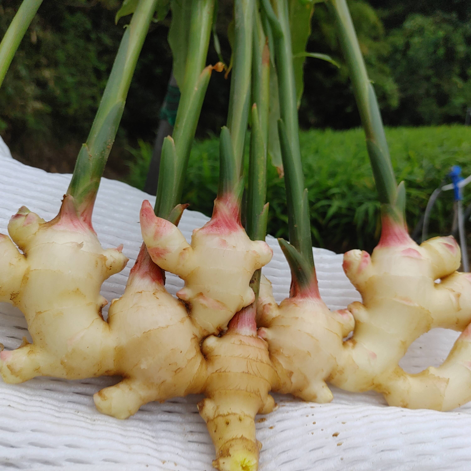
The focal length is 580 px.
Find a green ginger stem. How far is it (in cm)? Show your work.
Location: (257, 144)
Opposite edges: (255, 297), (257, 6)
Apparent size = sqrt((257 - 255)^2 + (297 - 6)^2) = 291 px
Real size: about 16.6 cm
Depth = focal length * real size / apparent size = 580 * 16.6 / 291 = 33.1 cm
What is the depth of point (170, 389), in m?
0.28
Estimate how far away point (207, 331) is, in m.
0.29
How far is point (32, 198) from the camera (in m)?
0.36
